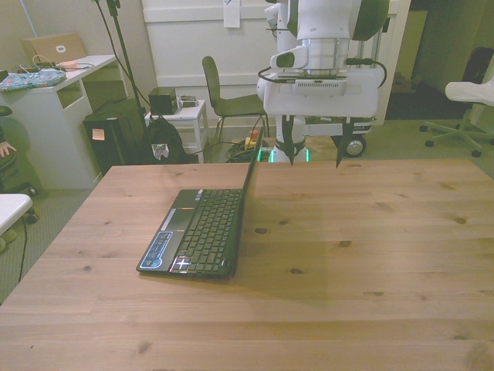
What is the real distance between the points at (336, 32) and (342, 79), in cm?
7.5
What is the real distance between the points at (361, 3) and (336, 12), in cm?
10.4
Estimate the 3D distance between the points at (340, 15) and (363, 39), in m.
0.137
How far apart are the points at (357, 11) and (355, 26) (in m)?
0.024
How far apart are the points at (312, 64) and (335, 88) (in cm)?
6.1
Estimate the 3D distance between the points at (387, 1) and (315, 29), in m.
0.167
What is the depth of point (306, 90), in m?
0.536
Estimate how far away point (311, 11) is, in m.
0.468
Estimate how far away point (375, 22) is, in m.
0.536
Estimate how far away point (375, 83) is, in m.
0.502
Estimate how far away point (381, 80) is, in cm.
51.1
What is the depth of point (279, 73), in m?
0.526
